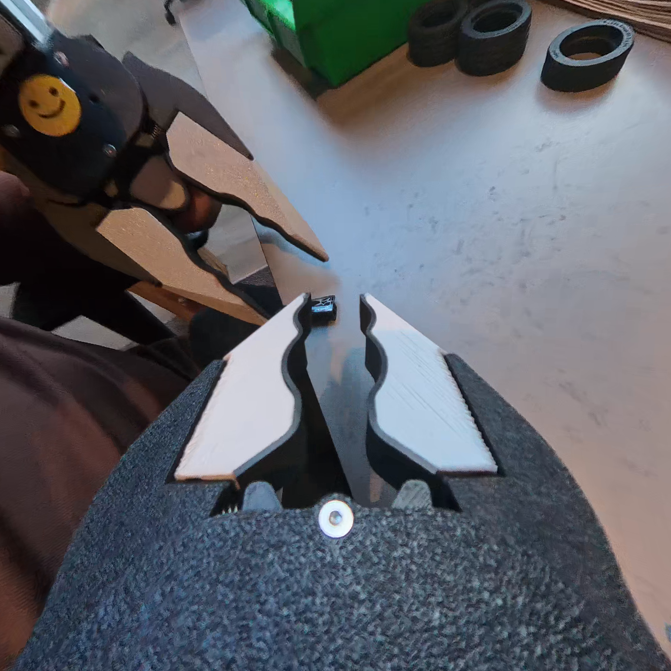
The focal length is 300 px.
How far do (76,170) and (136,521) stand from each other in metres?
0.17

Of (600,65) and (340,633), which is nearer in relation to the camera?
(340,633)

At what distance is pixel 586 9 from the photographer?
0.647ft

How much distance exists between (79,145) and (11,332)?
0.16 m

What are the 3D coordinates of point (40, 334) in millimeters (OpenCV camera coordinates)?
(-223, -2, 230)

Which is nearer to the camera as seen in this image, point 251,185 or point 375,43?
point 251,185

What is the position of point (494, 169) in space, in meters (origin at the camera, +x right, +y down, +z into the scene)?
(0.097, -0.102, 0.178)

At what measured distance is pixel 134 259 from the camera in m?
0.15

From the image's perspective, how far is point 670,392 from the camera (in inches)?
4.70

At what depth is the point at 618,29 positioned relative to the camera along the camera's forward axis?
168mm

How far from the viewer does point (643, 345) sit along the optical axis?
0.418 feet

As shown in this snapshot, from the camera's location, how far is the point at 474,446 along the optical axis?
0.07 meters

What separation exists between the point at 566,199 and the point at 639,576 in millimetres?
168

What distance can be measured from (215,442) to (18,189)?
0.31 m

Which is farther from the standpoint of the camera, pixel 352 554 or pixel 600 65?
pixel 600 65

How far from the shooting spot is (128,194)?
0.16 metres

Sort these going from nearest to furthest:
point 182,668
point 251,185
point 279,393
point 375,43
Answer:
point 182,668, point 279,393, point 251,185, point 375,43

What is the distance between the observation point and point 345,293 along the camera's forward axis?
0.18 m

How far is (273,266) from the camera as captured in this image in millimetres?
203

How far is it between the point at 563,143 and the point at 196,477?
240 mm

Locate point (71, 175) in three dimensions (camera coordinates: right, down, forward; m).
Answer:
(-0.126, -0.077, 0.142)

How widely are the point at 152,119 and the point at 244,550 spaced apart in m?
0.19

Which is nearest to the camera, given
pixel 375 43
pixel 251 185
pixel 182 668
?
pixel 182 668
